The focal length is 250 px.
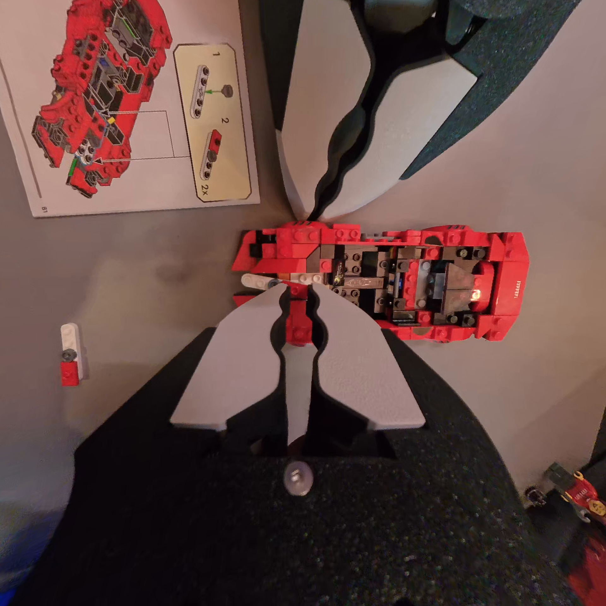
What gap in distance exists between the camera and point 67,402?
17.0 cm

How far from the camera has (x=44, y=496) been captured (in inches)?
7.19

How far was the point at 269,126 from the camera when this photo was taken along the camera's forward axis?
14.6 cm

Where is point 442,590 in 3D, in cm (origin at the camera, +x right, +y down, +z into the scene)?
(2.1, 4.3, 3.8)

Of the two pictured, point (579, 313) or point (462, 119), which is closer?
point (462, 119)

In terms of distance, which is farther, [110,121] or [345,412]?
[110,121]

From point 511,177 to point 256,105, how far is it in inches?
6.56

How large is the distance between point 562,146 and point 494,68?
134 millimetres

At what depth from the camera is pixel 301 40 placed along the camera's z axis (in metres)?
0.08

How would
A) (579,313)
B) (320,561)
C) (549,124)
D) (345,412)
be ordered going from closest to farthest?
(320,561), (345,412), (549,124), (579,313)

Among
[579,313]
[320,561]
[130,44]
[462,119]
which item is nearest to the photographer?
[320,561]

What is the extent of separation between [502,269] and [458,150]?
0.261 feet

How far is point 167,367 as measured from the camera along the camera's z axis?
7.8cm

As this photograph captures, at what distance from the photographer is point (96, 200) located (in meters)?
0.14

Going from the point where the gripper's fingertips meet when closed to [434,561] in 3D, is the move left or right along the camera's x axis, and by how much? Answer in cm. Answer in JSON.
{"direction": "right", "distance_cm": 2.2}

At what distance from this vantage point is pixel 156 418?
64 mm

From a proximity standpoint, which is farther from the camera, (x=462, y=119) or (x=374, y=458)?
(x=462, y=119)

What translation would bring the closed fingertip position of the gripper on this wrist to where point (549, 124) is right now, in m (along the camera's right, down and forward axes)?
(0.158, -0.103, 0.017)

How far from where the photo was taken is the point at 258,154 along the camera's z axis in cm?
14.9

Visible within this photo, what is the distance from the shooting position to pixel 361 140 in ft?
0.38

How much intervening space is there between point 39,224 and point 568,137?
328mm

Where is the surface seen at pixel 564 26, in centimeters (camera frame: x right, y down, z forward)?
(15.3, -16.3, 14.9)

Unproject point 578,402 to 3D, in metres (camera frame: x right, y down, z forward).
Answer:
(0.230, 0.083, 0.213)

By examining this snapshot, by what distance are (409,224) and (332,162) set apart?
0.06 m

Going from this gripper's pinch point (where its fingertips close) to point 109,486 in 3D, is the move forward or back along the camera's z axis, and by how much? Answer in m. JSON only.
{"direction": "back", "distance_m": 0.092}

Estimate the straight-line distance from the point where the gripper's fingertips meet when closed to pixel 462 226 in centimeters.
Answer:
9.8

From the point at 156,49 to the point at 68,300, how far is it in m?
0.15
